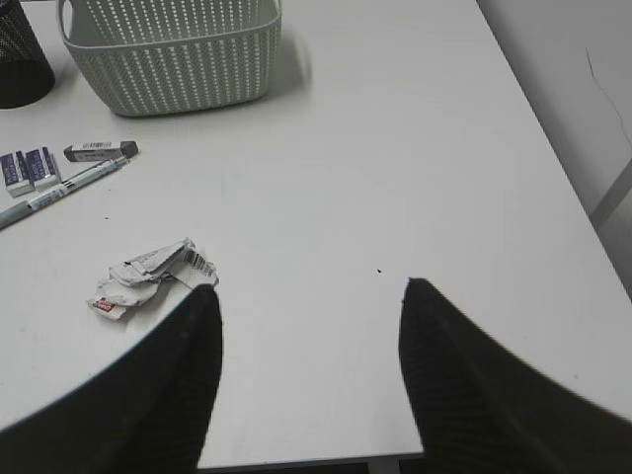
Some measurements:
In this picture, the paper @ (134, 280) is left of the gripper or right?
Left
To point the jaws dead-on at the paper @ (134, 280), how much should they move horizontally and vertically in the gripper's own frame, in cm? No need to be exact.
13cm left; 12cm down
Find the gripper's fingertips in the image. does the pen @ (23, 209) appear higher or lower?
Higher
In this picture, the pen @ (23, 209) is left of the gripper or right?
Left
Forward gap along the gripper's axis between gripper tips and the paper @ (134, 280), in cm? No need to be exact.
About 21cm
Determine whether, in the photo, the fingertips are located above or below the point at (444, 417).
Above
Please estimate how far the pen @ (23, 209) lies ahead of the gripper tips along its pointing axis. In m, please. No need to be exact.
About 0.29m
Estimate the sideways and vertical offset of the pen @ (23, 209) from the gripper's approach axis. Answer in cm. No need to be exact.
24cm left; 9cm down
